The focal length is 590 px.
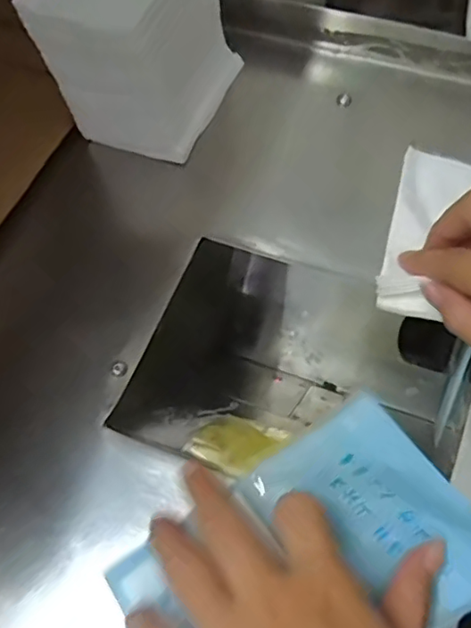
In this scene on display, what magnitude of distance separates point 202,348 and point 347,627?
30.0cm

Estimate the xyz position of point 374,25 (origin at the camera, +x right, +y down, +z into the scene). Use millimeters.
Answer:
(92, -190, 394)

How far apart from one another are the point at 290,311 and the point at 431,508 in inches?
9.31

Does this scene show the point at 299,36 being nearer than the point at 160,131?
No

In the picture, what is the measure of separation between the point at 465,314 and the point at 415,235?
6.6 centimetres

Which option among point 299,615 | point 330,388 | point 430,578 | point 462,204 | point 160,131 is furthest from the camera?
point 330,388

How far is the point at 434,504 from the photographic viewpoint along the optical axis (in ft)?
0.873

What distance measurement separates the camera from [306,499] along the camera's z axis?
0.252m

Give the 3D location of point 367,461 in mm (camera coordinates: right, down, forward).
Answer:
(66, 74, 288)

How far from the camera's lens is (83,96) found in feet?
1.177

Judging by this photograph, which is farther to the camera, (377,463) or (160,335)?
(160,335)

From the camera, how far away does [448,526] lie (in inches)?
10.22

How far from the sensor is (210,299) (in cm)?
49.0

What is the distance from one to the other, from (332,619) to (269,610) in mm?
23

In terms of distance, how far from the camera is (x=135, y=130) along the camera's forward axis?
0.371 metres

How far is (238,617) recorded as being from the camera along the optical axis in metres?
0.214

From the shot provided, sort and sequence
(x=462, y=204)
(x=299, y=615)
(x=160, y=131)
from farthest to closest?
(x=160, y=131), (x=462, y=204), (x=299, y=615)

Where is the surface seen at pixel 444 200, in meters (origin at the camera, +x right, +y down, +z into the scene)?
(0.121, -0.065, 0.337)

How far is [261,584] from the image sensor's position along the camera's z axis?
22.4 centimetres

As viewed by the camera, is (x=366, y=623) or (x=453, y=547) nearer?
(x=366, y=623)

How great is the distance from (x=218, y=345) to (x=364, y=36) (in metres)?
0.252

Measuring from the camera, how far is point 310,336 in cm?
47.4

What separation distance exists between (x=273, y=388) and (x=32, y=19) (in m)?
0.293
